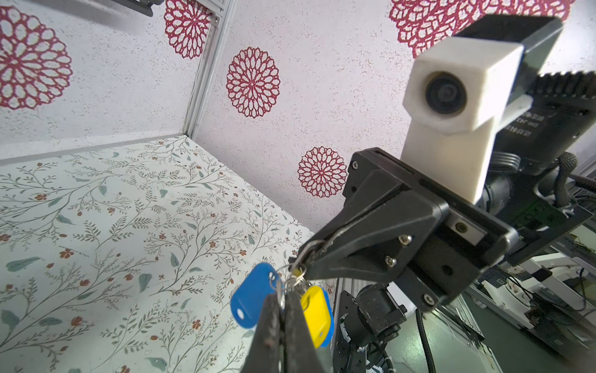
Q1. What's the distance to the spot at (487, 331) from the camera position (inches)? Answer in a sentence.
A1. Seen from the camera, the spot at (487, 331) lies at a depth of 33.0 in.

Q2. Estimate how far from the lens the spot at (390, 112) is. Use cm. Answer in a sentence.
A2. The range from the camera to the spot at (390, 112) is 59.7 cm.

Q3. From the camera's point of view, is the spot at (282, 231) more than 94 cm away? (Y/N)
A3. N

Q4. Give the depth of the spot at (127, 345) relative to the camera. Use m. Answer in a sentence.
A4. The camera is separated from the spot at (127, 345) by 0.294 m.

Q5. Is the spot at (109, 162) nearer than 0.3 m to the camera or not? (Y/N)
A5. N

